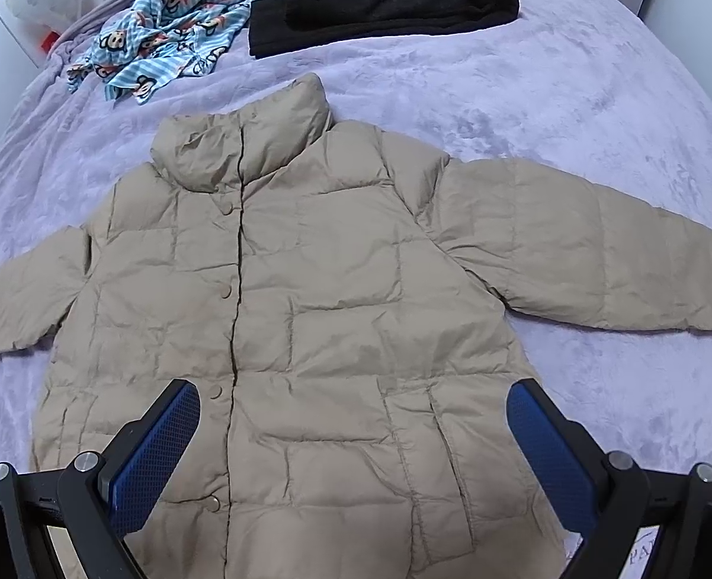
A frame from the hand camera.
Query: How far is the surface at (257, 383) from me, looking through this camera (cm)?
Result: 31.2
Query: Depth to the surface at (461, 252), please. Give it in cm.
Result: 31.9
Query: Estimate the distance from the camera to the surface at (521, 156). Give it in cm.
Result: 37.6
Query: Camera-to-surface at (228, 312) range (cm)?
Result: 34.7
Query: How far does the camera sit from the surface at (510, 538) (cm)?
Result: 22.0
Query: Estimate the distance from the camera to the surface at (432, 437). Give it in cm.
Result: 27.2
